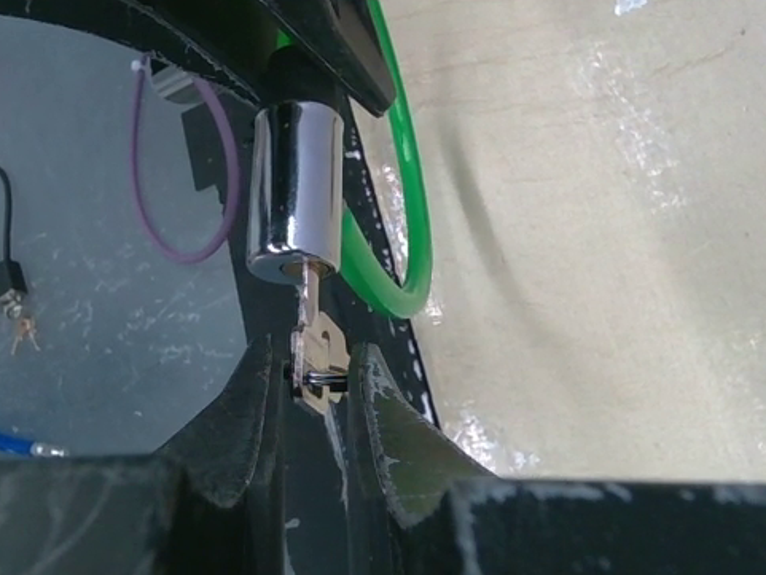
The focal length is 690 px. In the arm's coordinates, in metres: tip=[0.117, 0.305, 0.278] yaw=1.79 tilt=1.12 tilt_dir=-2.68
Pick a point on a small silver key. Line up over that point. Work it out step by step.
Small silver key: pixel (319, 351)
Spot straight below the gripper: (540, 393)
Gap right in the image: about 0.007 m (measured in the arm's xy plane; from this camera angle, the point appears left of the landing spot)
Gap up in the image: about 0.001 m
Image right, in the arm's axes = (cos(yaw), sin(yaw)) = (cos(1.79), sin(1.79)) = (-0.217, 0.976)
Image up, in the arm's axes = (-sin(yaw), cos(yaw)) = (-0.976, -0.217)
Move = gap right * image right + gap up * image up = 0.007 * (-0.217, 0.976) + 0.001 * (-0.976, -0.217) = (-0.002, 0.007) m
Target = tip + move = (0.117, 0.305) + (-0.002, 0.007) = (0.115, 0.312) m
Length of the move = sqrt((-0.002)^2 + 0.007^2) = 0.007 m
Lined up to begin with (within 0.02 m)? 0.007 < 0.02, so yes
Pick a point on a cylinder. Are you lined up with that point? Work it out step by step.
Cylinder: pixel (295, 198)
Spot straight below the gripper: (540, 393)
Gap right in the image: about -0.005 m
Gap up in the image: about 0.037 m
Image right, in the arm's axes = (cos(yaw), sin(yaw)) = (cos(1.79), sin(1.79)) = (-0.217, 0.976)
Image up, in the arm's axes = (-sin(yaw), cos(yaw)) = (-0.976, -0.217)
Move = gap right * image right + gap up * image up = -0.005 * (-0.217, 0.976) + 0.037 * (-0.976, -0.217) = (-0.035, -0.013) m
Target = tip + move = (0.117, 0.305) + (-0.035, -0.013) = (0.082, 0.292) m
Length of the move = sqrt((-0.035)^2 + (-0.013)^2) = 0.037 m
Lined up (within 0.02 m)? 0.037 >= 0.02, so no
